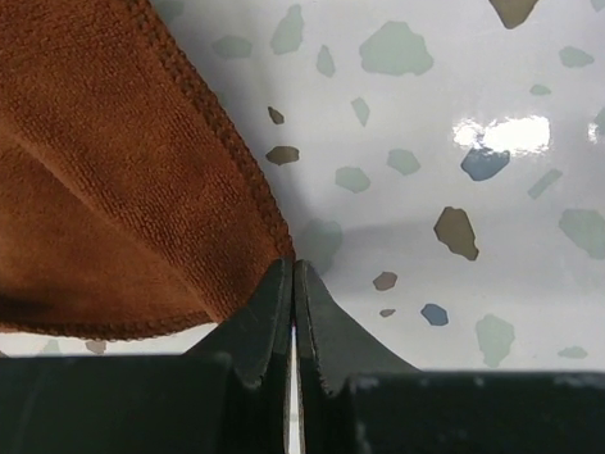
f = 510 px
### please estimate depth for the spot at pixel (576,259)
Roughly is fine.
15 centimetres.

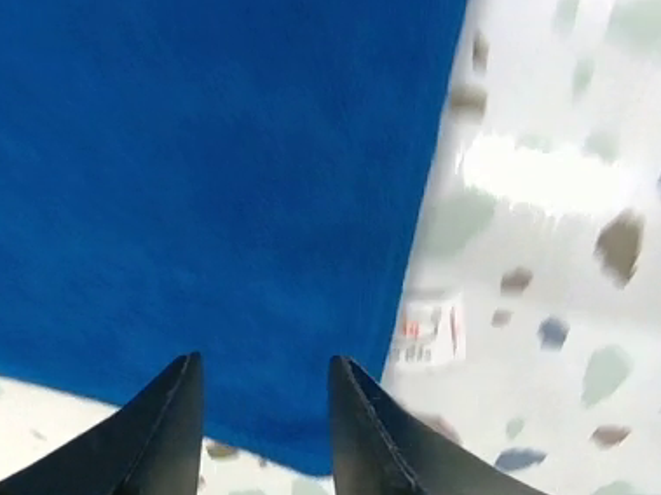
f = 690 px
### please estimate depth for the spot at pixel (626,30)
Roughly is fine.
17 centimetres.

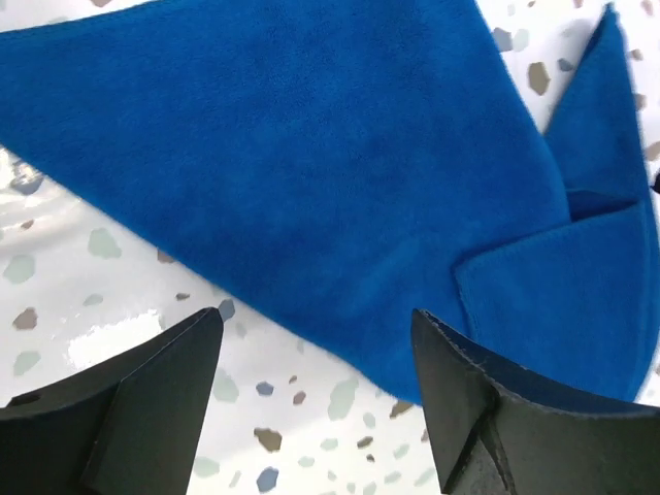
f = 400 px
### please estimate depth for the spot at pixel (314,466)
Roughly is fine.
24 centimetres.

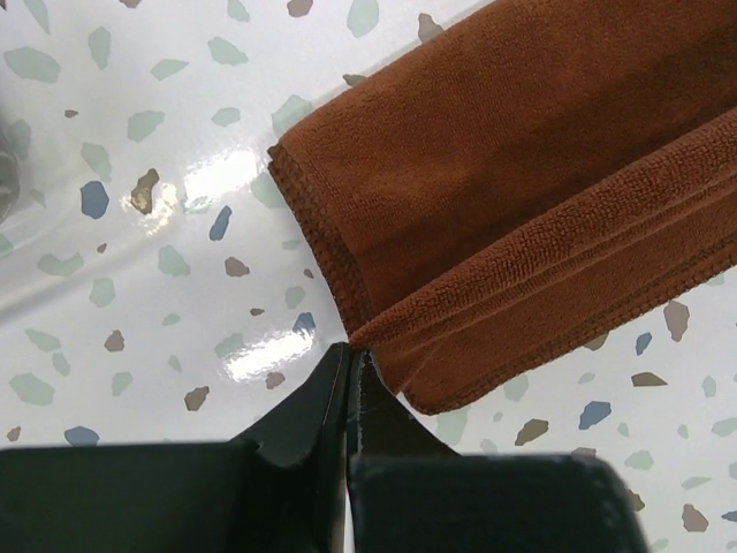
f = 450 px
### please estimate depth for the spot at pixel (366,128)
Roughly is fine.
18 centimetres.

